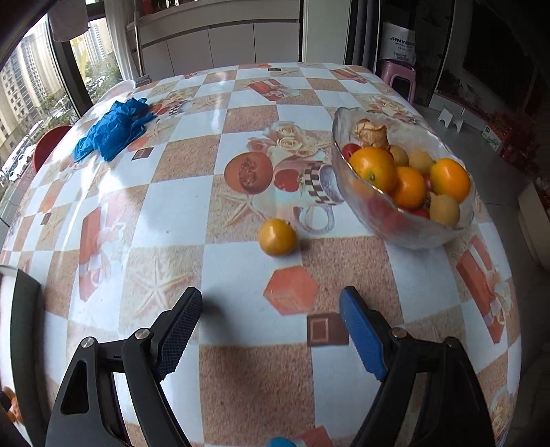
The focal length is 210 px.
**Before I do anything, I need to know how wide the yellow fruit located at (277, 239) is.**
2.2 centimetres

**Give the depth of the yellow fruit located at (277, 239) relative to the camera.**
12.1 centimetres

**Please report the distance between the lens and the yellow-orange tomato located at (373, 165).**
10.6 centimetres

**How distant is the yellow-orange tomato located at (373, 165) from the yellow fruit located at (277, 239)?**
7.1 centimetres

